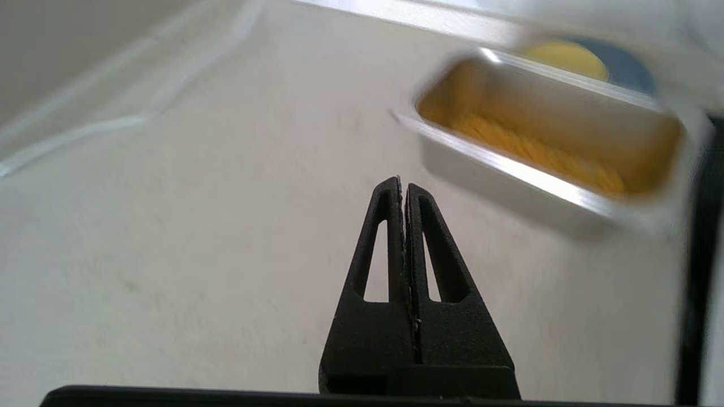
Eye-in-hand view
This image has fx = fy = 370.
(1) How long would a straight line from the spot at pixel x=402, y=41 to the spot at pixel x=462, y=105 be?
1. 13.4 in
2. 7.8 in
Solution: 2
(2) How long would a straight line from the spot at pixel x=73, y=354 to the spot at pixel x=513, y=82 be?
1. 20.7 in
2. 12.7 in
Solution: 1
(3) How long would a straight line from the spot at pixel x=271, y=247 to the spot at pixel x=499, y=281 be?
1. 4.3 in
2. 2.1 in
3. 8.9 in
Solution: 3
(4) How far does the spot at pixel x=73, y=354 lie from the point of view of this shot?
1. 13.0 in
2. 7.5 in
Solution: 1
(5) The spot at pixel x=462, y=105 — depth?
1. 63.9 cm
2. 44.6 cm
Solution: 2
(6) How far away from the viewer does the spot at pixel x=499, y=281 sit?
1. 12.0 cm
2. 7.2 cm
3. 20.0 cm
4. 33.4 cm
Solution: 4
